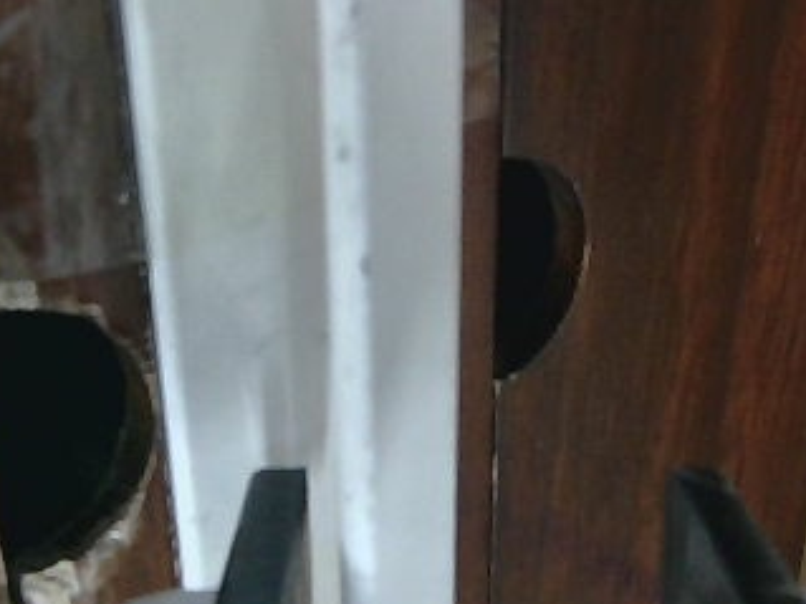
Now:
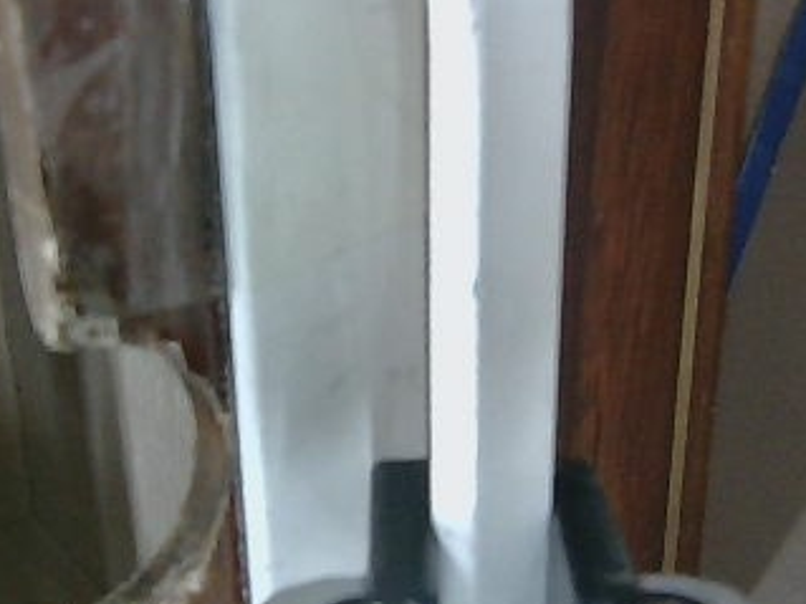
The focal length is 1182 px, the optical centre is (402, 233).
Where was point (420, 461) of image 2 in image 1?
moved
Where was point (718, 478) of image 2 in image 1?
out of view
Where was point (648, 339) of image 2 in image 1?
[799, 374]
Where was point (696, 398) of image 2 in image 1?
out of view
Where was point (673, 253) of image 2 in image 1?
out of view
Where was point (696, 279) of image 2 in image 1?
out of view
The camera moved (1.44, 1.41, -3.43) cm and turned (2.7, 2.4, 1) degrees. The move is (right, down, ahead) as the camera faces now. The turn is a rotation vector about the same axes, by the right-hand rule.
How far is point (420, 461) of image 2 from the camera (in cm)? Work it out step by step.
Match in image 1: it moved, so can't triangulate
Estimated depth: about 15.1 cm
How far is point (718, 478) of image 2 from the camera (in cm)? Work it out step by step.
Match in image 1: out of view, so can't triangulate
Estimated depth: about 31.2 cm
